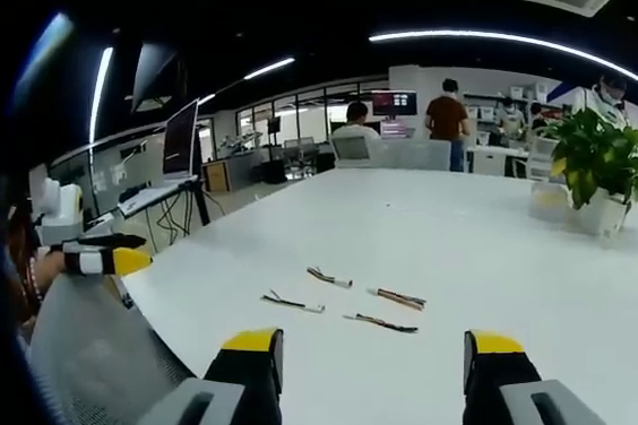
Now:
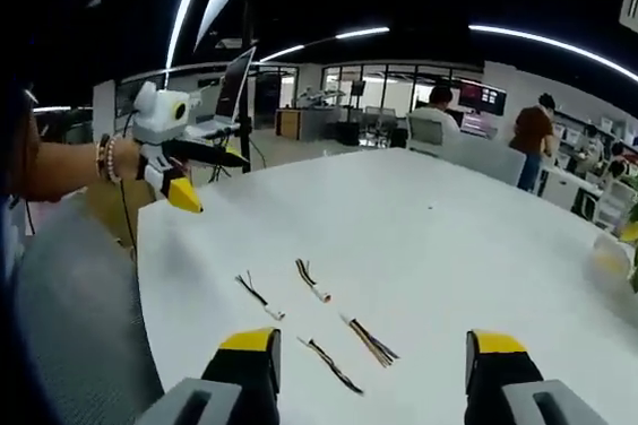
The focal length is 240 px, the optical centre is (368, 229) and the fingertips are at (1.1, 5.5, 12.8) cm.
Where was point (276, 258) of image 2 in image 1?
[288, 274]
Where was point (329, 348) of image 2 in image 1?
[373, 314]
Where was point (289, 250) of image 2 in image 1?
[293, 265]
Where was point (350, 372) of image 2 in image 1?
[398, 322]
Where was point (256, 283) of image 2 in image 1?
[282, 295]
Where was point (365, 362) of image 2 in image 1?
[404, 312]
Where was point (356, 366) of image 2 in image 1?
[400, 317]
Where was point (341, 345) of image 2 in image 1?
[380, 308]
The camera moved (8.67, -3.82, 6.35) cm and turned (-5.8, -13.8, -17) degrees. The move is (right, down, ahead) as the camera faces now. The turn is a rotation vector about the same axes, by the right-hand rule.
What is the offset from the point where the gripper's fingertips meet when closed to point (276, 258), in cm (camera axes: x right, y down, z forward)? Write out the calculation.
In image 1: (288, 274)
Lens distortion: small
Without the rotation = (288, 274) rotated by (5.8, 13.8, 17) degrees = (343, 232)
Parallax in x = 343 - 276 = 67 px
Pixels from centre = 343 - 368 = -25 px
Depth = (focal length · move right - pixels from centre · move ahead) / parallax = (240 · 8.67 - (-25) · 6.35) / 67 = (2080.8 - (-158.75)) / 67 = 2239.55 / 67 = 33.4 cm
Right of the camera ≈ -13.5 cm
Down from the camera ≈ 4.3 cm
Offset = (right, down, depth) - fingertips = (-13.5, 4.3, 33.4) - (1.1, 5.5, 12.8) = (-14.6, -1.2, 20.6) cm
Between the fingers? no
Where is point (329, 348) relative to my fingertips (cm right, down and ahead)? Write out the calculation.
In image 1: (373, 314)
Lens distortion: small
Without the rotation = (373, 314) rotated by (5.8, 13.8, 17) degrees = (409, 296)
Parallax in x = 409 - 329 = 80 px
Pixels from centre = 409 - 368 = 41 px
Depth = (focal length · move right - pixels from centre · move ahead) / parallax = (240 · 8.67 - 41 · 6.35) / 80 = (2080.8 - 260.35) / 80 = 1820.45 / 80 = 22.8 cm
Right of the camera ≈ -4.1 cm
Down from the camera ≈ 12.6 cm
Offset = (right, down, depth) - fingertips = (-4.1, 12.6, 22.8) - (1.1, 5.5, 12.8) = (-5.2, 7.1, 10.0) cm
Between the fingers? no
